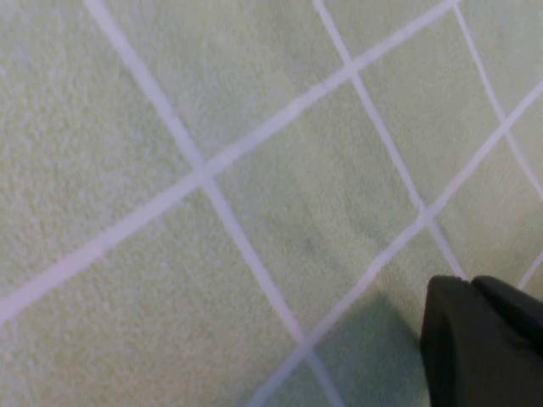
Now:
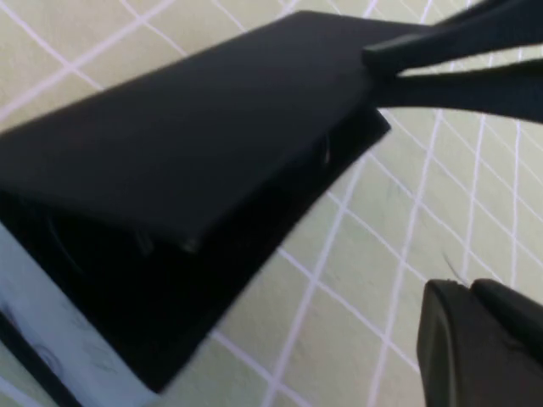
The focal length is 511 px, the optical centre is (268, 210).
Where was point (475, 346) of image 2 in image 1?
on the gripper
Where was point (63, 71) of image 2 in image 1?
[497, 131]
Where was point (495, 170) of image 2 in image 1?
out of view
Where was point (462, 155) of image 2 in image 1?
out of view
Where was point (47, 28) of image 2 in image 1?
[493, 67]
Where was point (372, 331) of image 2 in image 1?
out of view
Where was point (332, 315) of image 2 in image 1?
out of view
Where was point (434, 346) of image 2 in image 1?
on the gripper
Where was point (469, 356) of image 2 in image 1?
on the gripper
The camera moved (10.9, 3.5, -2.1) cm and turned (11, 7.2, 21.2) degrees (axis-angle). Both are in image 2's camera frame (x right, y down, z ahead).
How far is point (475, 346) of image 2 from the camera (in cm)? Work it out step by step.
Same point in image 1: it moves with the camera, so can't triangulate
Depth ~ 8.0 cm
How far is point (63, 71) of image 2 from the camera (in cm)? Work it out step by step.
Same point in image 1: (497, 131)
Lens distortion: small
With the camera's turn undone = (497, 131) rotated by (-11, -7.2, -21.2) degrees = (397, 168)
Disparity in x = 397 - 63 = 334 px
Pixels from centre = 397 - 268 = 129 px
Depth = (focal length * move right - pixels from centre * move ahead) / disparity = (511 * 10.9 - 129 * (-2.1)) / 334 = (5569.9 - (-270.9)) / 334 = 5840.8 / 334 = 17.5 cm
